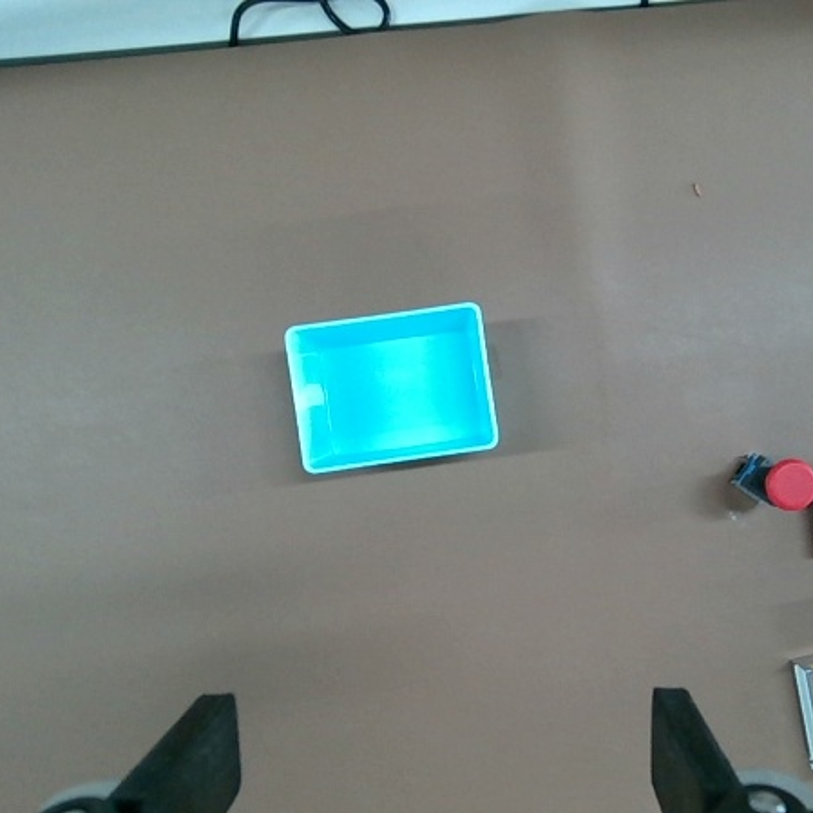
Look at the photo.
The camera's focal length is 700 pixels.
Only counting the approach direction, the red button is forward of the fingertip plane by 35.3 cm.
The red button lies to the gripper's right.
